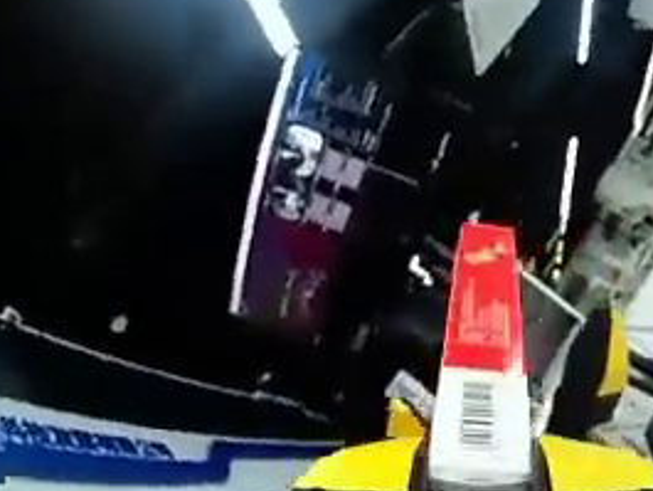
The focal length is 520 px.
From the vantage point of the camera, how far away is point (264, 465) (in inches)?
121.17

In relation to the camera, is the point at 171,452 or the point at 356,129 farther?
the point at 171,452

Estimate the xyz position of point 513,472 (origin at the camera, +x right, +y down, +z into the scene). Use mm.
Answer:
(35, 47, 93)

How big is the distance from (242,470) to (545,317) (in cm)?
249.5

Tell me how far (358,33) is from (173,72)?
1169 millimetres

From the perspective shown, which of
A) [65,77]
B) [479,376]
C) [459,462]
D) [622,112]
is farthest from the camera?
[622,112]

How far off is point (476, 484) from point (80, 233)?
8.452 ft

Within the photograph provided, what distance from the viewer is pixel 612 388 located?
0.228m

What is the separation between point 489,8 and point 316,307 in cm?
288.4

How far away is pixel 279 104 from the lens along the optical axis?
947 millimetres

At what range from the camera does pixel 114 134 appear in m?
2.210

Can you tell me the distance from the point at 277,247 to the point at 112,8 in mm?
1491

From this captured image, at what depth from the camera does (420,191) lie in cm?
94.6

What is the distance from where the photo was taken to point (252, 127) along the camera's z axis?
2692 mm

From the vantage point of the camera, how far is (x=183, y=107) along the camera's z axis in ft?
7.787

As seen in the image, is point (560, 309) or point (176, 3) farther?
point (176, 3)

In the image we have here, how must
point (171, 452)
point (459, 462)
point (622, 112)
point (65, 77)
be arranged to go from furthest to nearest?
point (622, 112) → point (171, 452) → point (65, 77) → point (459, 462)

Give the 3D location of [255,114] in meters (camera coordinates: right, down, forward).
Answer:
(-0.392, -0.663, 2.658)

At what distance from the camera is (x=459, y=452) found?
10.2 cm

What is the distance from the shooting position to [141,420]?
2513mm

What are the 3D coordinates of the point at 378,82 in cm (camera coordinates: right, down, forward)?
(8.4, -28.5, 88.7)
